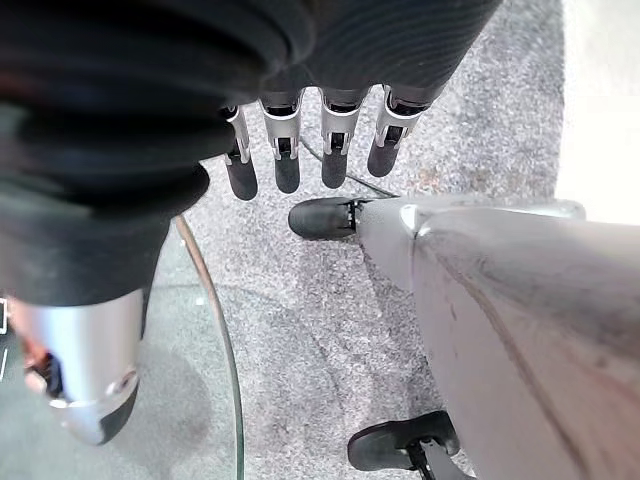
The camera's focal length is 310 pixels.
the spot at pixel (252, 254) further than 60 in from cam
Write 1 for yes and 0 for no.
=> 0
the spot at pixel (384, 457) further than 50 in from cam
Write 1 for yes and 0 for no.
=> 0
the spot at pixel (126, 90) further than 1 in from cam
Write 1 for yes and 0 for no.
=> 1
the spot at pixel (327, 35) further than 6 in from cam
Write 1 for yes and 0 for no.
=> 0
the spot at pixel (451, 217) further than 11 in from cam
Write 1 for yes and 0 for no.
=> 0
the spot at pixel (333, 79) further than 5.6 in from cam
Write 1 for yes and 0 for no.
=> 0
